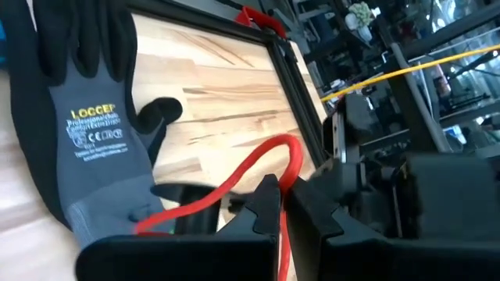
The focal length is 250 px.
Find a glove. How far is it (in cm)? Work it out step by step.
Pixel: (91, 144)
Opposite edges: (15, 126), (181, 106)
Span in the image = √((181 − 15)² + (126 − 106)²) = 167 px
Actual span ≈ 14.0 cm
Depth = focal length × actual span ÷ span in the image = 250 × 14.0 ÷ 167 = 21.0 cm
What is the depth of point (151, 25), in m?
0.318
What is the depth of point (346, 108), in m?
0.188
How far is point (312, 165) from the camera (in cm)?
51.5
